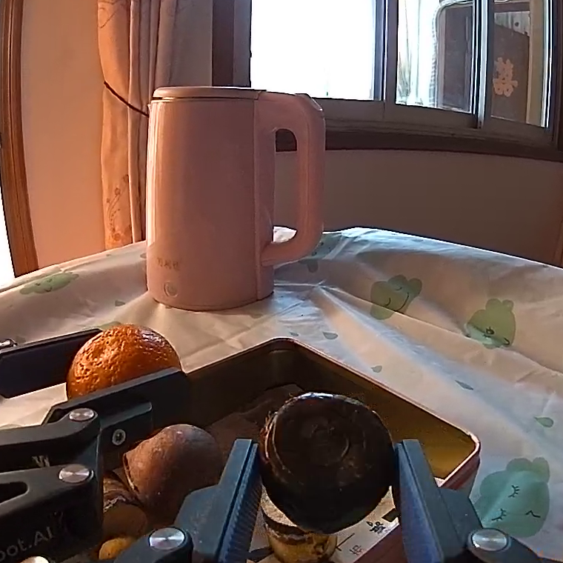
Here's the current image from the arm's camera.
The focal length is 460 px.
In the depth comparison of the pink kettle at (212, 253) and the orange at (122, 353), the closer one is the orange.
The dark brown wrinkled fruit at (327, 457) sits 11.1 cm from the camera.
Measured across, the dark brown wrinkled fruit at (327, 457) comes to 3.5 cm.
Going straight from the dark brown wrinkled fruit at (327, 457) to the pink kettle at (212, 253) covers 34.4 cm.
